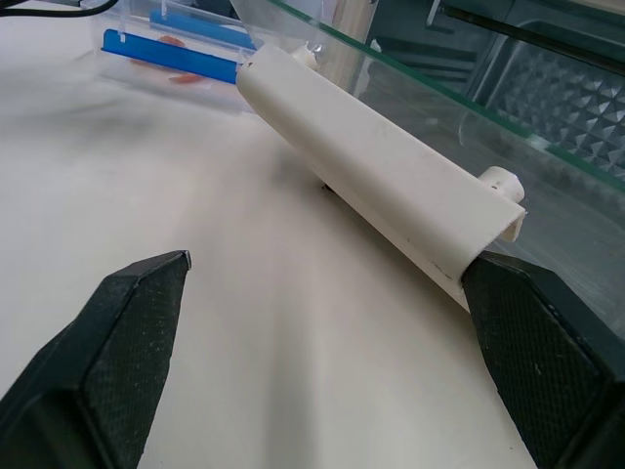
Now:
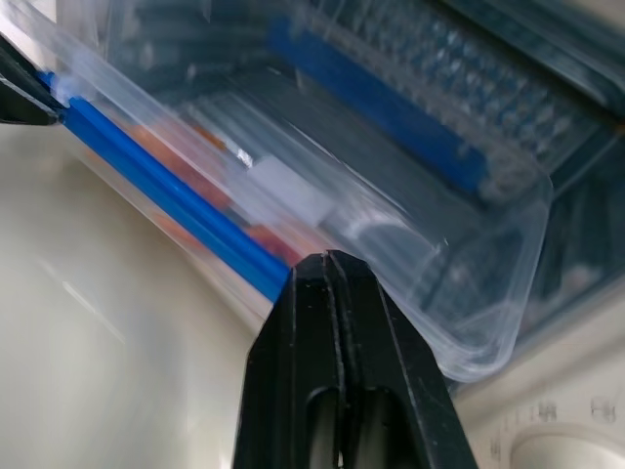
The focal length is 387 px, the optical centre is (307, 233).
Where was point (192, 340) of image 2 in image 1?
[410, 318]
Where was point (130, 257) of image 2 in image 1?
[355, 257]
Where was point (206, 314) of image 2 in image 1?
[417, 301]
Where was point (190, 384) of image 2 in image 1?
[415, 347]
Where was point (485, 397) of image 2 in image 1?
out of view
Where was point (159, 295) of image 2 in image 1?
[380, 284]
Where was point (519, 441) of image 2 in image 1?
out of view
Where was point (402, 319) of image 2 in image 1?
on the gripper
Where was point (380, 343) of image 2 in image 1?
on the gripper
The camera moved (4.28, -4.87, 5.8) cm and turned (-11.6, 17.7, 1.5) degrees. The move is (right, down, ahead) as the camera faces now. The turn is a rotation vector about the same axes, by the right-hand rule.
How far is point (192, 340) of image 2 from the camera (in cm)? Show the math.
Match in image 1: (410, 318)
Lens distortion: small
With the camera's turn undone = (410, 318) rotated by (11.6, -17.7, -1.5) degrees = (288, 235)
Disparity in y = 235 - 340 = -105 px
Pixels from centre = 235 - 233 = 2 px
Depth = (focal length × move down - pixels from centre × move ahead) / disparity = (387 × (-4.87) - 2 × 5.8) / (-105) = (-1884.69 - 11.6) / (-105) = -1896.29 / (-105) = 18.1 cm
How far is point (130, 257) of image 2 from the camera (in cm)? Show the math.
Match in image 1: (355, 257)
Lens distortion: small
With the camera's turn undone = (355, 257) rotated by (11.6, -17.7, -1.5) degrees = (233, 178)
Disparity in x = 233 - 130 = 103 px
Pixels from centre = 233 - 307 = -74 px
Depth = (focal length × move right - pixels from centre × move ahead) / disparity = (387 × 4.28 - (-74) × 5.8) / 103 = (1656.36 - (-429.2)) / 103 = 2085.56 / 103 = 20.2 cm
